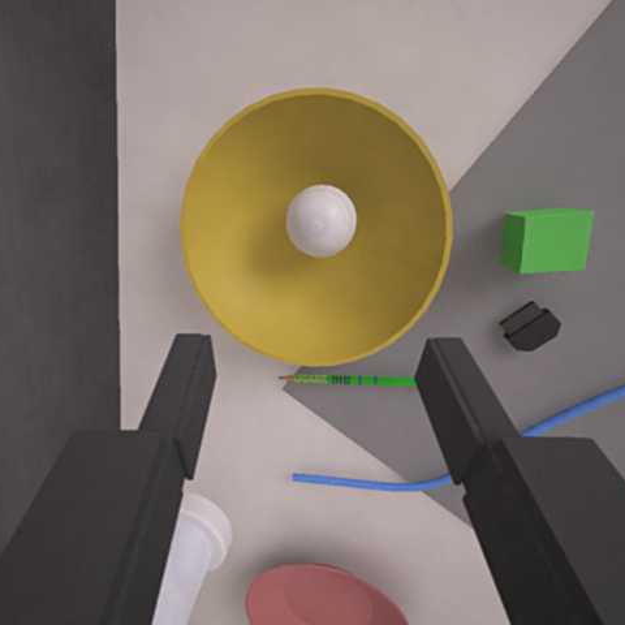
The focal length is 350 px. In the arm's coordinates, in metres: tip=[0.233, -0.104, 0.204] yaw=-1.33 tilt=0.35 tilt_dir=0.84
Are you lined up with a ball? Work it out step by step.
Ball: at (320, 220)
Where the gripper would land: (342, 266)
Gap right in the picture ≈ -0.011 m
Gap up in the picture ≈ 0.034 m
Picture right, in the arm's axes = (cos(yaw), sin(yaw)) = (cos(-1.33), sin(-1.33)) = (0.238, -0.971)
Picture up, in the arm's axes = (-sin(yaw), cos(yaw)) = (0.971, 0.238)
Move = gap right · picture right + gap up · picture up = -0.011 · (0.238, -0.971) + 0.034 · (0.971, 0.238) = (0.030, 0.019) m
Target = tip + move = (0.233, -0.104) + (0.030, 0.019) = (0.263, -0.085) m
Distance to move = √(0.030² + 0.019²) = 0.036 m
Lined up (within 0.02 m)? 0.036 ≥ 0.02, so no
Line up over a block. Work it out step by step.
Block: at (546, 240)
Where the gripper would land: (342, 266)
Gap right in the picture ≈ 0.108 m
Gap up in the picture ≈ 0.026 m
Picture right, in the arm's axes = (cos(yaw), sin(yaw)) = (cos(-1.33), sin(-1.33)) = (0.238, -0.971)
Picture up, in the arm's axes = (-sin(yaw), cos(yaw)) = (0.971, 0.238)
Move = gap right · picture right + gap up · picture up = 0.108 · (0.238, -0.971) + 0.026 · (0.971, 0.238) = (0.051, -0.099) m
Target = tip + move = (0.233, -0.104) + (0.051, -0.099) = (0.284, -0.203) m
Distance to move = √(0.051² + (-0.099)²) = 0.111 m
Already lined up (within 0.02 m)? 0.111 ≥ 0.02, so no
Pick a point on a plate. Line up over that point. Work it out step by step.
Plate: at (318, 598)
Where the gripper would land: (342, 266)
Gap right in the picture ≈ -0.001 m
Gap up in the picture ≈ -0.351 m
Picture right, in the arm's axes = (cos(yaw), sin(yaw)) = (cos(-1.33), sin(-1.33)) = (0.238, -0.971)
Picture up, in the arm's axes = (-sin(yaw), cos(yaw)) = (0.971, 0.238)
Move = gap right · picture right + gap up · picture up = -0.001 · (0.238, -0.971) + (-0.351) · (0.971, 0.238) = (-0.341, -0.083) m
Target = tip + move = (0.233, -0.104) + (-0.341, -0.083) = (-0.108, -0.187) m
Distance to move = √((-0.341)² + (-0.083)²) = 0.351 m
Already lined up (within 0.02 m)? 0.351 ≥ 0.02, so no
